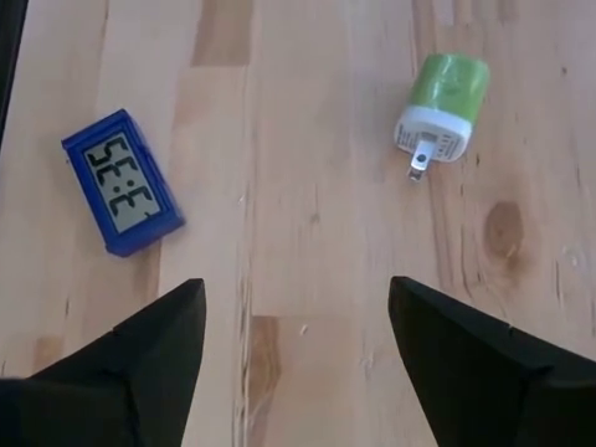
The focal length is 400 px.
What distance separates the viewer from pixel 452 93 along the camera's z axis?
0.547ft

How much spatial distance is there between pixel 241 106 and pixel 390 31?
85 millimetres

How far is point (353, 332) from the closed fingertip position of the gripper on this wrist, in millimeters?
75

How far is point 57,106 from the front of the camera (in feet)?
0.676

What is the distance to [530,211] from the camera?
18.5cm

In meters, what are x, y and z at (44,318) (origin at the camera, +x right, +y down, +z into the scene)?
(-0.121, 0.045, 0.181)

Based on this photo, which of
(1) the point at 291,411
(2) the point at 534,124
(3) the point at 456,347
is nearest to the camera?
(3) the point at 456,347

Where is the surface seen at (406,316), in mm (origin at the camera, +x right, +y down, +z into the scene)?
(25, 22, 97)

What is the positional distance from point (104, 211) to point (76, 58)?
0.098 m

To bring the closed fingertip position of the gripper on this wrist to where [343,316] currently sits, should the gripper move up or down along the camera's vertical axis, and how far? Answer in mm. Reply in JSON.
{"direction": "down", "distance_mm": 22}

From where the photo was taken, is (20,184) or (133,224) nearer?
(133,224)

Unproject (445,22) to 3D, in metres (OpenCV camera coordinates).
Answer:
(0.074, -0.101, 0.208)

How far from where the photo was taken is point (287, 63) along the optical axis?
20.6cm

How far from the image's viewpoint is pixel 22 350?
0.178m

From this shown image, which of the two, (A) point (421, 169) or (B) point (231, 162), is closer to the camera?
(A) point (421, 169)

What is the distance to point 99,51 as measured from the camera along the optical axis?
0.213 m

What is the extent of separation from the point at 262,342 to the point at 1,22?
0.769 ft

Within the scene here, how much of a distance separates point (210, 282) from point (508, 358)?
13.8cm

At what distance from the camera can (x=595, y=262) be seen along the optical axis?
0.179 m

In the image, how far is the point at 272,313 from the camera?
7.02 inches

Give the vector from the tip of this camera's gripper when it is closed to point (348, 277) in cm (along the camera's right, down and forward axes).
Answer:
(2.0, 0.5, 7.1)

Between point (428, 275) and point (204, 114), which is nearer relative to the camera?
point (428, 275)

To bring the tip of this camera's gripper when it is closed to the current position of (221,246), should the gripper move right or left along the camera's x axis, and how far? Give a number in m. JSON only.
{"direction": "left", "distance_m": 0.038}

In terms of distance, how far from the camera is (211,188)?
0.632ft

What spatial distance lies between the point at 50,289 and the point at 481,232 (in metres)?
0.201

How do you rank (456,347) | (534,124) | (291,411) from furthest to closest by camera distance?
(534,124), (291,411), (456,347)

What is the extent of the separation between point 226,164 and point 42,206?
9.6cm
